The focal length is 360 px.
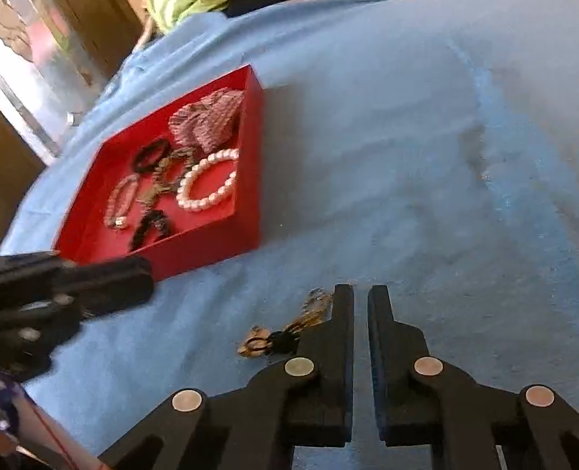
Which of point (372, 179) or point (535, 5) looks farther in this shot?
point (535, 5)

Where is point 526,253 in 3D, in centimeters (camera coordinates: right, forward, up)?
(11.8, 15.2, -1.2)

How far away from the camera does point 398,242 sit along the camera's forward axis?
19.5 centimetres

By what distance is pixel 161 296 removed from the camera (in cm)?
26.0

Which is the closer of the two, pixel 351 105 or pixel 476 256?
pixel 476 256

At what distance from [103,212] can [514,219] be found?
1.323 feet

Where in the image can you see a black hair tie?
[278, 334]

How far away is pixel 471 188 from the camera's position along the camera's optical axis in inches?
7.59

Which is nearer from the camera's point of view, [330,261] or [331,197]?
[330,261]

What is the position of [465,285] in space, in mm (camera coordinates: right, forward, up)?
(85, 161, -27)

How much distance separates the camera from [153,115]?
1.371 feet

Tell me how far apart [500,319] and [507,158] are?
108mm

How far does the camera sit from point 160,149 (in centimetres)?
40.5

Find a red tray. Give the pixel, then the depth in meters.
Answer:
(220, 242), 0.240 meters

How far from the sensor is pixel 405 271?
0.18 m

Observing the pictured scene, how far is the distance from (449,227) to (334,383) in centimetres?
13.7

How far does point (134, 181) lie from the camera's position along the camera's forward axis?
380 mm

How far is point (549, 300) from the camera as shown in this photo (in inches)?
5.24

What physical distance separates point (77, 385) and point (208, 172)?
22.7cm
